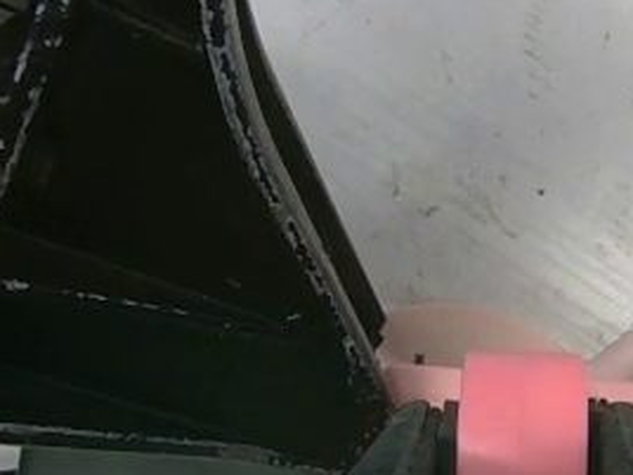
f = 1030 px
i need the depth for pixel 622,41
around 28.6 cm
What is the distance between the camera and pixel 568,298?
around 27.2 cm
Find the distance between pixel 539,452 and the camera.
around 12.1 cm
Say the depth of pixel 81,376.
around 16.9 cm
